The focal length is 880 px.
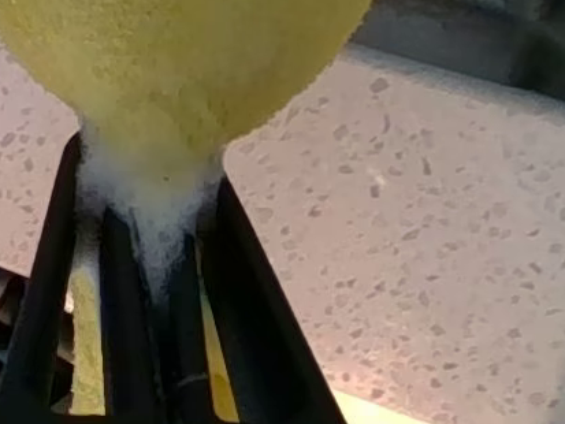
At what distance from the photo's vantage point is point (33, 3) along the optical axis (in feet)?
0.351

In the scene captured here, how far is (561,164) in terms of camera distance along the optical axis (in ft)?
0.892

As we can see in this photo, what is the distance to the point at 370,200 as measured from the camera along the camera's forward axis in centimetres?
27.8

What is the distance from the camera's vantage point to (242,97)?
0.374 feet

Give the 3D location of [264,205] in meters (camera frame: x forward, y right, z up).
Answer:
(0.280, -0.007, 0.002)

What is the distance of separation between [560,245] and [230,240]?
0.186 m

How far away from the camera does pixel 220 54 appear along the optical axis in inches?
4.34

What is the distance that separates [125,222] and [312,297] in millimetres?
179

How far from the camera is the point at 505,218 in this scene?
277 mm

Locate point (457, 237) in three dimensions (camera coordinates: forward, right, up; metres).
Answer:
(0.279, 0.049, -0.007)

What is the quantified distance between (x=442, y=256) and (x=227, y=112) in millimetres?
177

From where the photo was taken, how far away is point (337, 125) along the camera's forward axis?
27.3 centimetres

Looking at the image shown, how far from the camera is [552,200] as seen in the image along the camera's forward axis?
0.275 meters

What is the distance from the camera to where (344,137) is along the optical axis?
0.896ft

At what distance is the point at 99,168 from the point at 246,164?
6.53 inches

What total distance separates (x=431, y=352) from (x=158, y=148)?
0.638 ft

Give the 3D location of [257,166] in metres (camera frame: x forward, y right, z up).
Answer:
(0.277, -0.009, 0.014)
